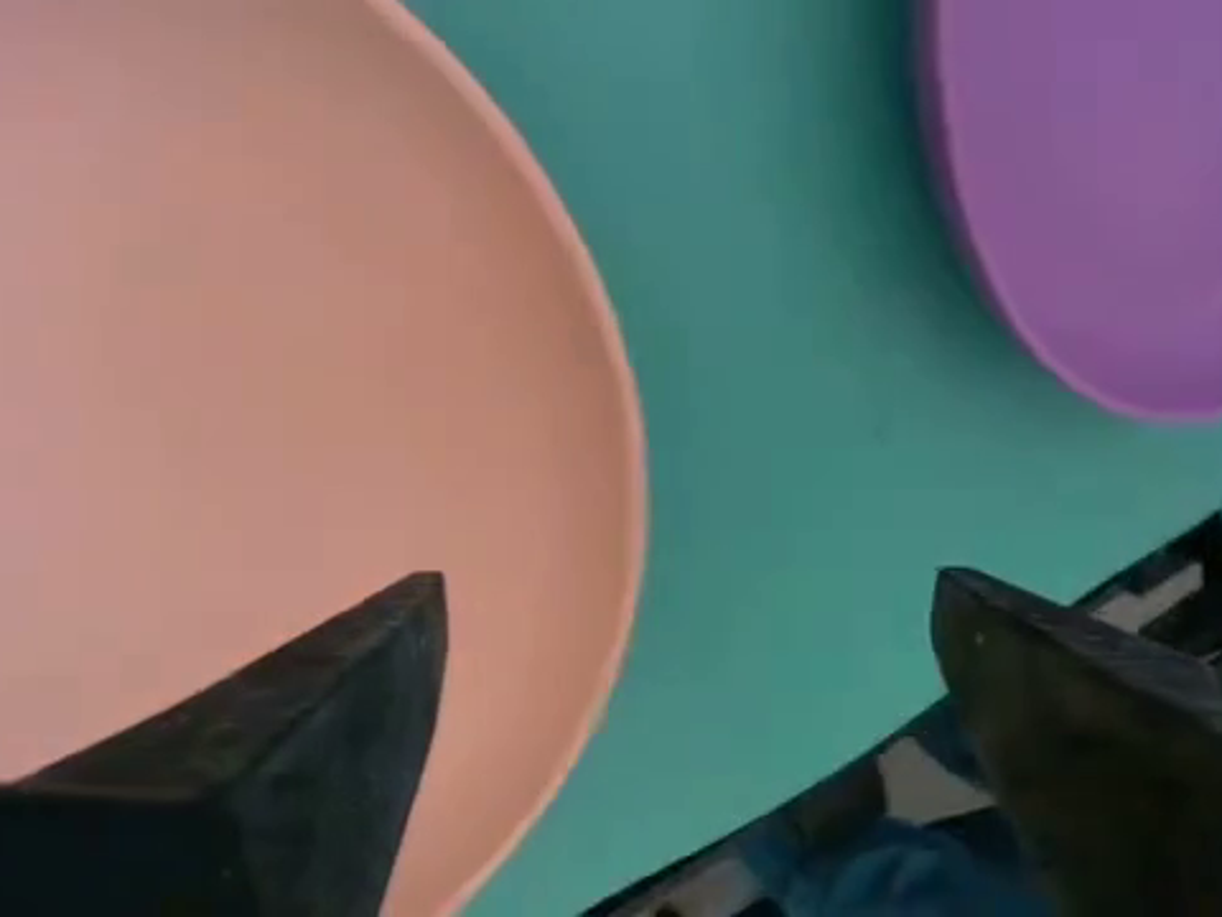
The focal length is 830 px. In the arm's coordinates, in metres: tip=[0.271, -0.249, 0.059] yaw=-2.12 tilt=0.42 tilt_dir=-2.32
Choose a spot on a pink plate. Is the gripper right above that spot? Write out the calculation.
Pink plate: pixel (215, 378)
Spot straight below the gripper: (590, 499)
Offset right in the picture: about -0.055 m
Offset up in the picture: about 0.023 m
Picture right, in the arm's axes = (cos(yaw), sin(yaw)) = (cos(-2.12), sin(-2.12)) = (-0.522, -0.853)
Picture up, in the arm's axes = (-sin(yaw), cos(yaw)) = (0.853, -0.522)
Move = offset right * picture right + offset up * picture up = -0.055 * (-0.522, -0.853) + 0.023 * (0.853, -0.522) = (0.048, 0.035) m
Goal = tip + move = (0.271, -0.249) + (0.048, 0.035) = (0.319, -0.214) m
Length of the move = sqrt(0.048^2 + 0.035^2) = 0.059 m
Lined up (within 0.02 m)? 0.059 >= 0.02, so no
